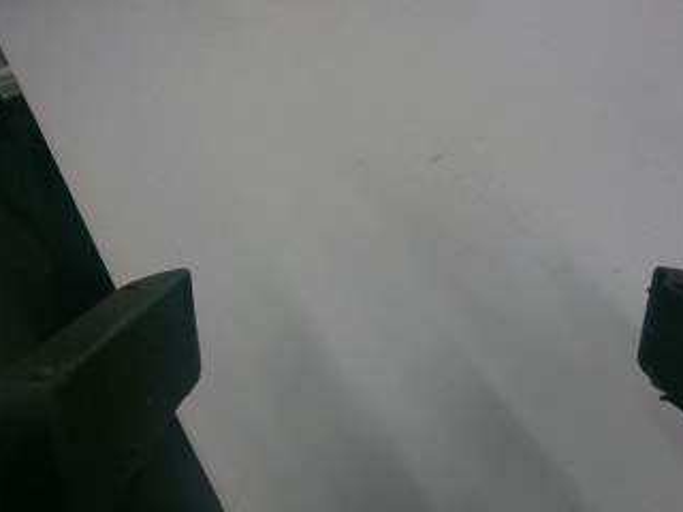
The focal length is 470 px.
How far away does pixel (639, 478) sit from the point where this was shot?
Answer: Roughly 11 centimetres.
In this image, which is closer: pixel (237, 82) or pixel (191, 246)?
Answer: Pixel (191, 246).
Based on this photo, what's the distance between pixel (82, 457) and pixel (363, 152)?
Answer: Roughly 14 centimetres.
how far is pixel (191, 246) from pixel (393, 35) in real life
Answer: Roughly 14 centimetres.
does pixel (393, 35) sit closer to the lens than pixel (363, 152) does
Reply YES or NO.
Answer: NO.
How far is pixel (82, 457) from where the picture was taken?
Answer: Roughly 6 centimetres.
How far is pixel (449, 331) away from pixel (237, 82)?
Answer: Roughly 14 centimetres.
